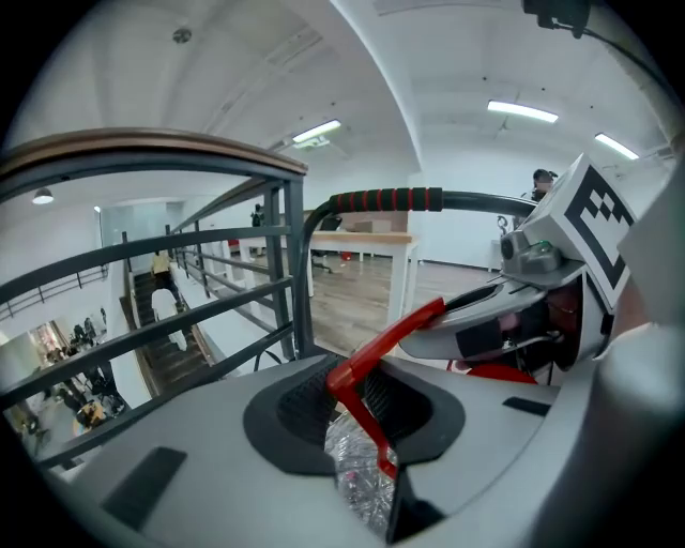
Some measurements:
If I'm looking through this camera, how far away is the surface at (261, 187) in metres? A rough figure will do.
approx. 0.6 m
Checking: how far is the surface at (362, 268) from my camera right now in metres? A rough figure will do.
approx. 3.5 m
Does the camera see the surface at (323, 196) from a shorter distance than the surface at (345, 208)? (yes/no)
no
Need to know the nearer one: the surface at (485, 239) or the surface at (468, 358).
the surface at (468, 358)
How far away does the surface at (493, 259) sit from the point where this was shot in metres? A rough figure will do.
approx. 3.2 m
